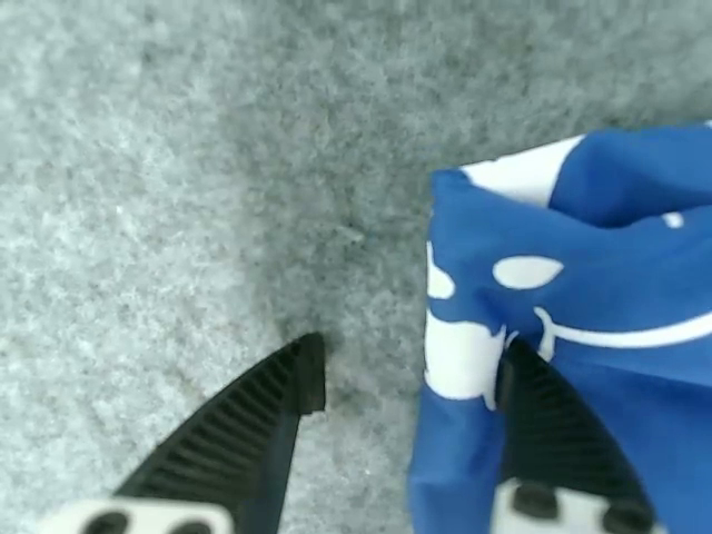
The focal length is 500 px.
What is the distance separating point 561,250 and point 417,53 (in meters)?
0.058

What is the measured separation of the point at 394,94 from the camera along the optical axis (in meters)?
0.123

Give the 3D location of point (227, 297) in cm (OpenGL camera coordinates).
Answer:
(-3.4, -1.0, -14.6)

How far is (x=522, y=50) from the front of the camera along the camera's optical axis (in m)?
0.118

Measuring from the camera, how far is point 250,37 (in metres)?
0.121

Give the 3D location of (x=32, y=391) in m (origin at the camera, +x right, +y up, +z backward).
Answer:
(-0.096, -0.039, -0.156)

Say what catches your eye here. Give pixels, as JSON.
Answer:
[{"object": "blue shirt", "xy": [602, 255]}]

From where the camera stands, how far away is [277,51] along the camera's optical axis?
122mm

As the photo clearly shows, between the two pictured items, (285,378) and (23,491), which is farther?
(23,491)

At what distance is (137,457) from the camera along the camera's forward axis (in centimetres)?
16.4

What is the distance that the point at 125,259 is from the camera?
0.141 meters

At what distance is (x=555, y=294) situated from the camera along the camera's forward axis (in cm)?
12.8

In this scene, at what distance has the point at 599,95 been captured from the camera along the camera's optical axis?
12.2 cm

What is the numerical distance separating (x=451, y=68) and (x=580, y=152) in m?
0.036

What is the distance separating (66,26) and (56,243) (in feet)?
0.183

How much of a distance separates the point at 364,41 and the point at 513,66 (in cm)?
3.6

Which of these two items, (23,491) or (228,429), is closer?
(228,429)
